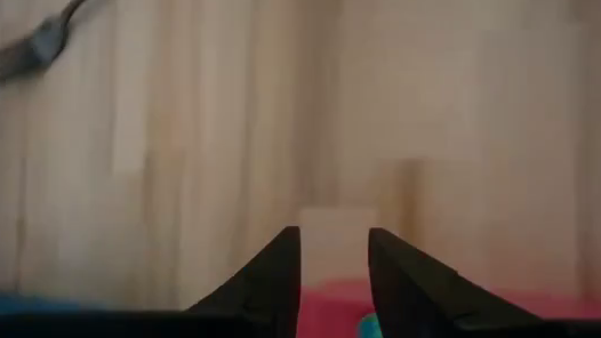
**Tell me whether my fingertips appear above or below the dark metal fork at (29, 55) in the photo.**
In the photo, the fingertips are below the dark metal fork at (29, 55).

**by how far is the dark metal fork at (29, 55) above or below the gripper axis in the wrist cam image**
The vertical component of the dark metal fork at (29, 55)'s offset from the gripper axis, in the wrist image, is 2.1 in up.

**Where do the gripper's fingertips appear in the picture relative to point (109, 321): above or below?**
In the picture, the gripper's fingertips are above point (109, 321).

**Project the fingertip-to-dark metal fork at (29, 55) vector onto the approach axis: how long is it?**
The forward distance from the fingertips along the gripper's pointing direction to the dark metal fork at (29, 55) is 6.2 in.

